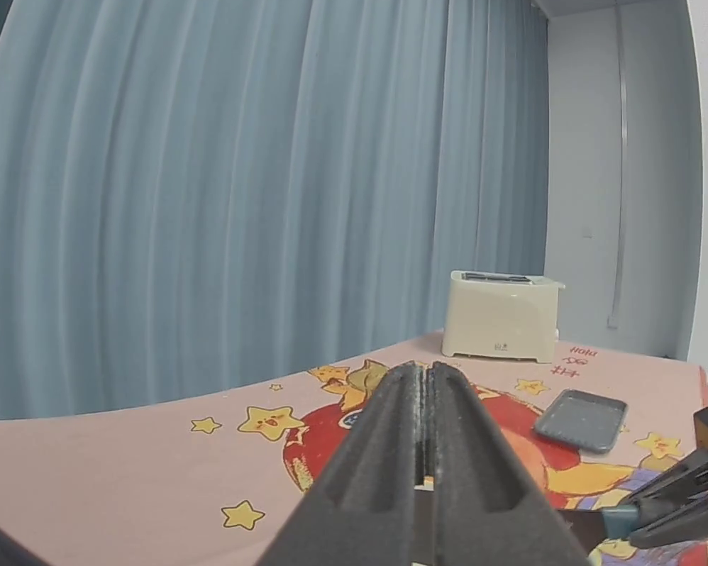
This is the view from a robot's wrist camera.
Of the spot at (478, 253) and the spot at (592, 432), the shallower in depth is the spot at (592, 432).
The camera sees the spot at (501, 128) at a depth of 1.95 metres.
The spot at (506, 62) appears at a camera distance of 1.90 metres.
The depth of the spot at (277, 198) is 1.09 metres.
The image puts the spot at (421, 82) at a depth of 1.42 metres.
The range from the camera to the spot at (693, 39) is 0.97 metres.
The segment joining the spot at (501, 128) and the spot at (478, 253) has a length of 0.78 metres.
